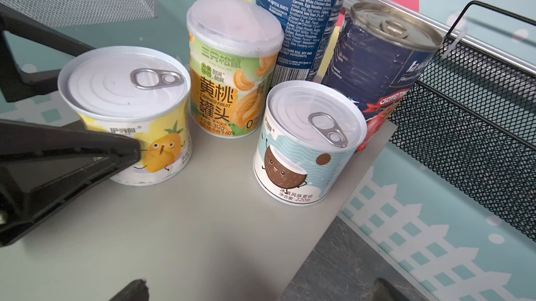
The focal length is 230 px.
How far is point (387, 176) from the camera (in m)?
0.52
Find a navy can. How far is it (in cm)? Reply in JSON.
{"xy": [387, 46], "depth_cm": 16.3}
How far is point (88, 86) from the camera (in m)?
0.14
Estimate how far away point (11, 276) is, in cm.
12.4
